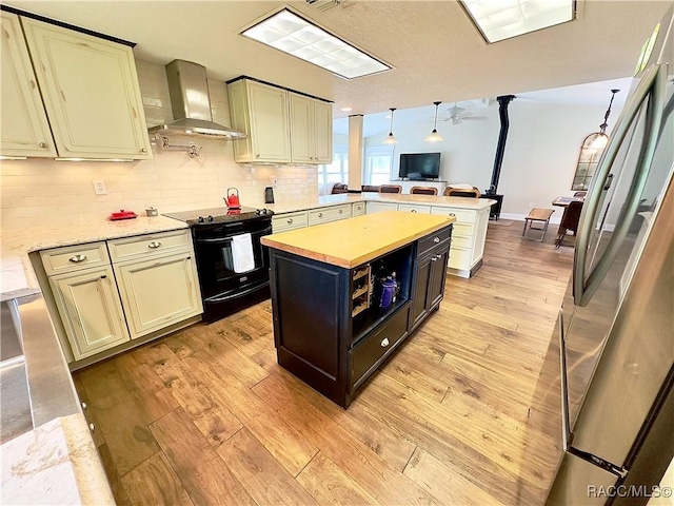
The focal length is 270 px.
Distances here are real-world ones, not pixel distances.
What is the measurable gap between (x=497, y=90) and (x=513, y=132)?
15.5ft

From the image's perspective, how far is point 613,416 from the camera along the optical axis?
0.64 m

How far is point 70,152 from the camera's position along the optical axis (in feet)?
6.12

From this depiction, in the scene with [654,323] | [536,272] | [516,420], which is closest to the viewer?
[654,323]

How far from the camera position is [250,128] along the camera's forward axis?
290 cm

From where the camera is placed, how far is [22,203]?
1.93 metres

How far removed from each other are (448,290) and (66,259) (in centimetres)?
328

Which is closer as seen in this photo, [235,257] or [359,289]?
[359,289]

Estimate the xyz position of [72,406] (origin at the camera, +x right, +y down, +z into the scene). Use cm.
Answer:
(-51, 29, 52)

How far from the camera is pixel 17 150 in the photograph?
5.54 ft

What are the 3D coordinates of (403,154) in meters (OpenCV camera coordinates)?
(2.30, -3.38, 9.29)

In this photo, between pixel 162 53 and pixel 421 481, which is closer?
pixel 421 481

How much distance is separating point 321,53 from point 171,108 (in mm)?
1488

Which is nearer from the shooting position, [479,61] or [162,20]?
[162,20]

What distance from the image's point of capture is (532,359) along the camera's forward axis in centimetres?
197

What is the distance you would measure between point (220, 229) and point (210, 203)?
0.84 meters

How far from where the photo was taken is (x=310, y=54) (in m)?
2.37

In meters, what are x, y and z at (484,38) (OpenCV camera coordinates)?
(1.13, -1.64, 2.06)

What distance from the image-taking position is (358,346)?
1507 mm

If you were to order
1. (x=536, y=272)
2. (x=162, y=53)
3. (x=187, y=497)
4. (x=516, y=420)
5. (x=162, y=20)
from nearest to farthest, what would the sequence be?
1. (x=187, y=497)
2. (x=516, y=420)
3. (x=162, y=20)
4. (x=162, y=53)
5. (x=536, y=272)

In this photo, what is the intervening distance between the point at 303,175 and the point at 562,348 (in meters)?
3.60

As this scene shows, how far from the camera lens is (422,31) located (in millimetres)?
1975

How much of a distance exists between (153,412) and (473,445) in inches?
68.9
